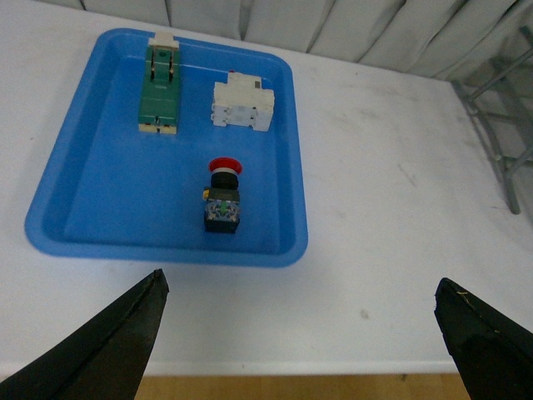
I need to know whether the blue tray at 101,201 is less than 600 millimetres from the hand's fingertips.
yes
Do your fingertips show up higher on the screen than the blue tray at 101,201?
no
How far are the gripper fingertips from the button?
249 millimetres
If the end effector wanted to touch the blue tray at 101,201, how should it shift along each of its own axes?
left 181 millimetres, down 101 millimetres and forward 225 millimetres
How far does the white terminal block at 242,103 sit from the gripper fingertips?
341 millimetres
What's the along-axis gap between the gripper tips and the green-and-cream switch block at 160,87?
339 millimetres
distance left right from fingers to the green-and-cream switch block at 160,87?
left 136 millimetres
